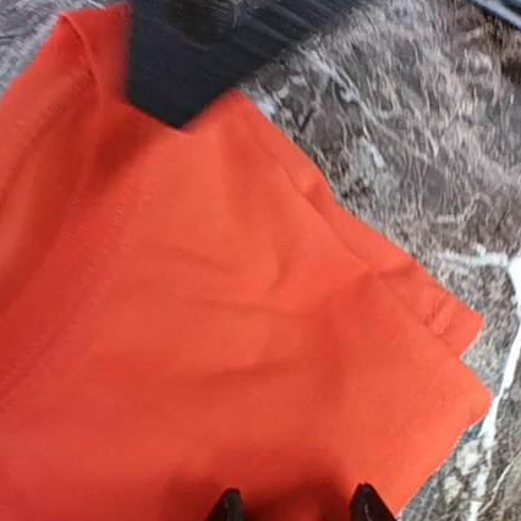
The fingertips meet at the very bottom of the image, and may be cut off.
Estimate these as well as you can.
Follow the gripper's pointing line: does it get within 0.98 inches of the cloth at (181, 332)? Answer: no
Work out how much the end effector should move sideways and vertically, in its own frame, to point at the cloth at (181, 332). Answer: 1.3 inches to the left and 1.1 inches up
